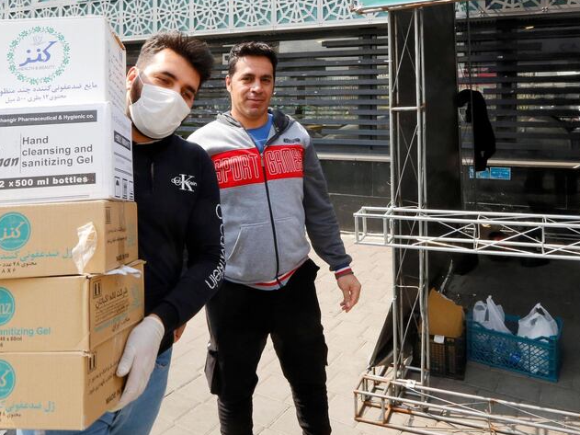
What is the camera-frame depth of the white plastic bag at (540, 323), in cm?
363.5
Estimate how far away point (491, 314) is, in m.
3.795
